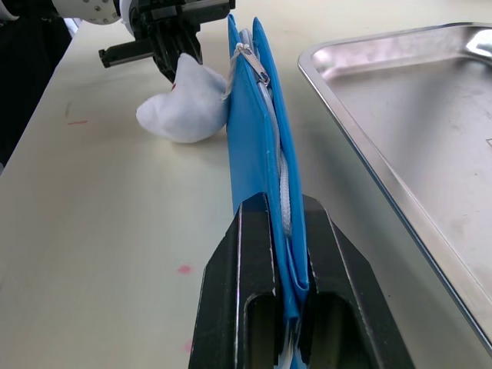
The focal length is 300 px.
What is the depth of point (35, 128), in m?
0.260
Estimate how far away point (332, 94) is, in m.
0.212
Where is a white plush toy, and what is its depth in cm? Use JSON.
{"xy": [188, 114], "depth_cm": 18.3}
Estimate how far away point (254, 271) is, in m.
0.060
